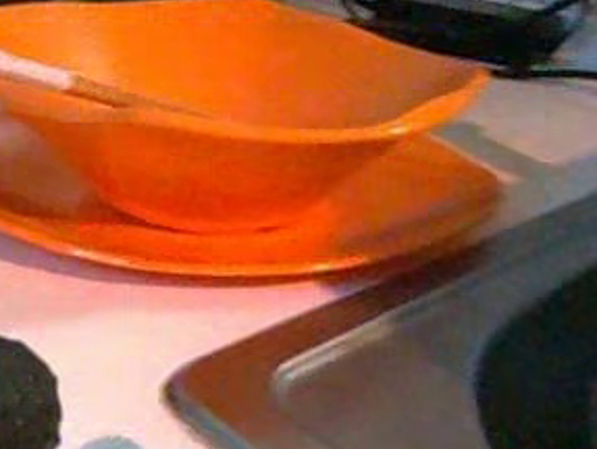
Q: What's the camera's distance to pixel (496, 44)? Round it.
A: approx. 24 in
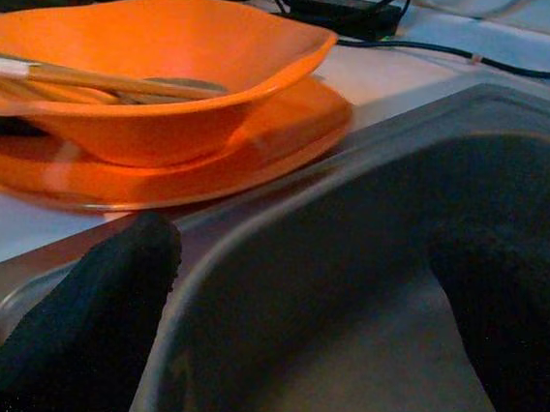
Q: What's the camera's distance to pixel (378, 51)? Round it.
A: approx. 16 in
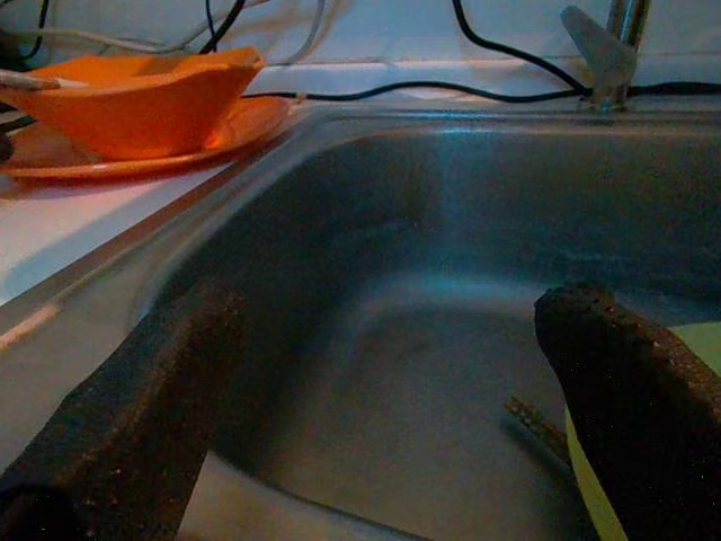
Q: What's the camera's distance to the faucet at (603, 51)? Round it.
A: approx. 14 in
